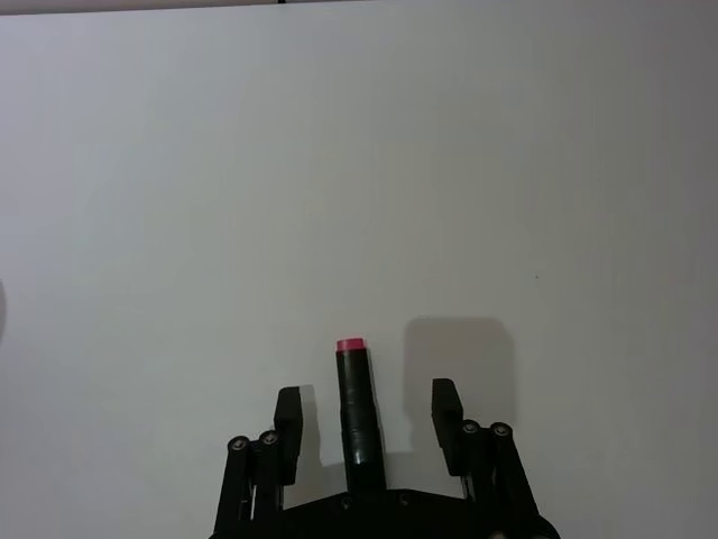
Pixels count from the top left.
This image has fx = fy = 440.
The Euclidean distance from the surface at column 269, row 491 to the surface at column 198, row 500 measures 8 centimetres.
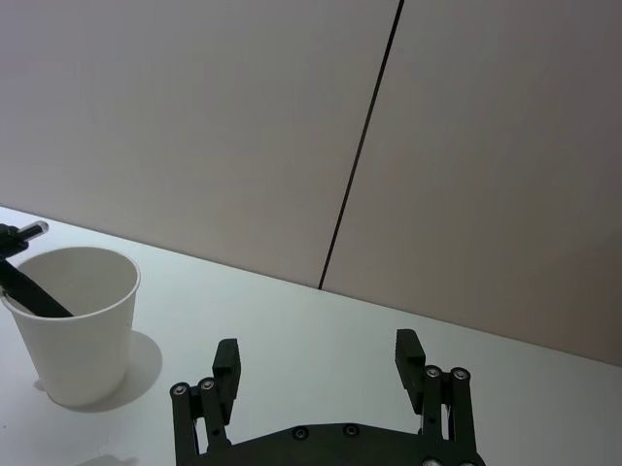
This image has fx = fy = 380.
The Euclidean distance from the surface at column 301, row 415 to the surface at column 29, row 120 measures 46 centimetres.
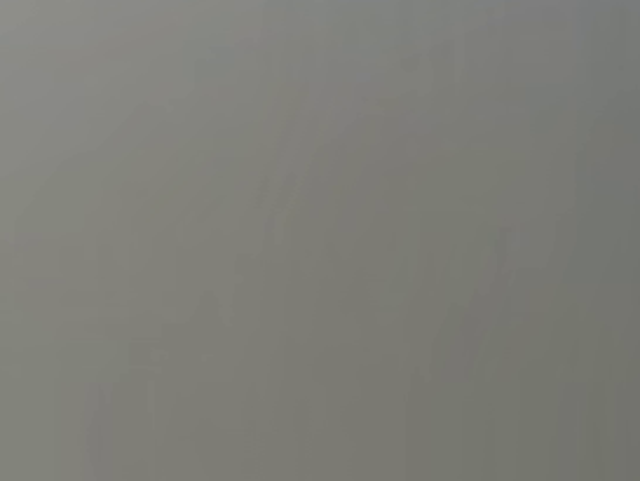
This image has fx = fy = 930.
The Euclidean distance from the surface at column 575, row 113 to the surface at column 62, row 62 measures 19 centimetres.
